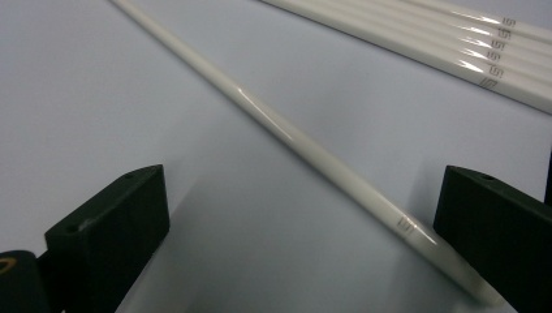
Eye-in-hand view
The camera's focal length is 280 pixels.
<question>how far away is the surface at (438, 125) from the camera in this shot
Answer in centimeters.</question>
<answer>11</answer>
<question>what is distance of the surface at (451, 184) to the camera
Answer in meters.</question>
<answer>0.08</answer>
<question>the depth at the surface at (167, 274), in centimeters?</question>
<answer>9</answer>
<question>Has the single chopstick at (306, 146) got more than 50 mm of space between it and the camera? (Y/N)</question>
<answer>Y</answer>
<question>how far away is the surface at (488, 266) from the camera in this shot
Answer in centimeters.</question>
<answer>7</answer>
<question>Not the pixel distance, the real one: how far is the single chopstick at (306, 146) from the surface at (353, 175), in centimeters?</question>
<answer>2</answer>
